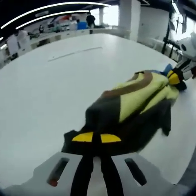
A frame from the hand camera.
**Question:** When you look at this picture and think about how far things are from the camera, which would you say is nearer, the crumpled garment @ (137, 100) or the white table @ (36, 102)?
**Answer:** Closer: the crumpled garment

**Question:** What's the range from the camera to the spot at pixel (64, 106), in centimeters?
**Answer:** Approximately 16.2 cm.

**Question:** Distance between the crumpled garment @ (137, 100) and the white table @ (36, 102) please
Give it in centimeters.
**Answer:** Roughly 21.0 cm in a straight line.

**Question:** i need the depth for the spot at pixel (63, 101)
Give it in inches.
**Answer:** I'd estimate 6.7 in.

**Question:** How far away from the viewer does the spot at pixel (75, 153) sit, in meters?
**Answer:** Around 0.065 m.

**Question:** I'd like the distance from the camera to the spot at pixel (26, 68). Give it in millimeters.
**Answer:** Roughly 308 mm from the viewpoint.

